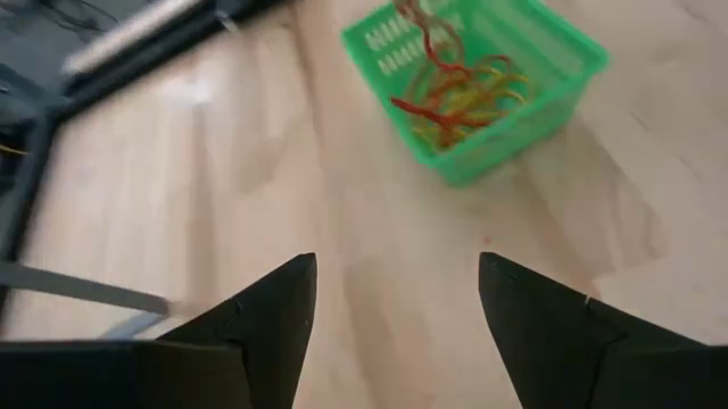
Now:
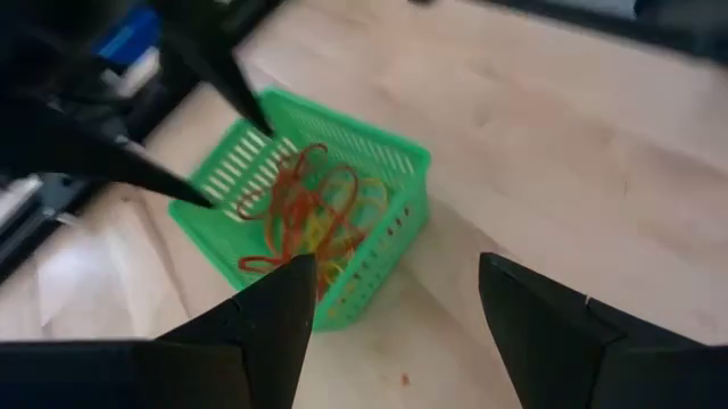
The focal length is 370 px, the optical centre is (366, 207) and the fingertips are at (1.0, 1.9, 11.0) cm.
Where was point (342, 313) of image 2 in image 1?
[457, 172]
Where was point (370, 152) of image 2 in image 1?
[542, 45]
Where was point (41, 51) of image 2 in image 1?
out of view
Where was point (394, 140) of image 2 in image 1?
[575, 34]
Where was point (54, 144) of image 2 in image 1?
out of view
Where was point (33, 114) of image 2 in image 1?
out of view
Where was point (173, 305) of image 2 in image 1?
[305, 124]
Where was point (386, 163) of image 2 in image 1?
[552, 59]
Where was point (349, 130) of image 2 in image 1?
[530, 17]
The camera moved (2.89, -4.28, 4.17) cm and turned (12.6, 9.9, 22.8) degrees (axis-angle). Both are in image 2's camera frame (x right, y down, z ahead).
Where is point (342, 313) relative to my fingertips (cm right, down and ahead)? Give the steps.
Match in image 1: (457, 172)
Lens distortion: small
Without the rotation = (457, 172) rotated by (-12.6, -9.9, -22.8) degrees = (388, 232)
Disparity in y = 232 - 313 = -81 px
Pixels from centre = 232 - 207 = 25 px
Depth = (focal length × move down - pixels from centre × move ahead) / disparity = (370 × (-4.28) - 25 × 4.17) / (-81) = (-1583.6 - 104.25) / (-81) = -1687.85 / (-81) = 20.8 cm
Right of the camera = (x - centre x) × depth / focal length = (342 - 366) × 20.8 / 370 = -1.3 cm
Down from the camera = (y - centre y) × depth / focal length = (313 - 207) × 20.8 / 370 = 6.0 cm
From the fingertips = (right, down, depth) - fingertips = (-1.3, 6.0, 20.8) - (1.0, 1.9, 11.0) = (-2.3, 4.1, 9.8) cm
Between the fingers? no
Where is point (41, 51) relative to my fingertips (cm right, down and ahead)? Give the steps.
Match in image 1: out of view, so can't triangulate
Depth ≈ 12.8 cm
Right of the camera ≈ -11.4 cm
Down from the camera ≈ -5.5 cm
From the fingertips = (right, down, depth) - fingertips = (-11.4, -5.5, 12.8) - (1.0, 1.9, 11.0) = (-12.4, -7.4, 1.8) cm
Between the fingers? no
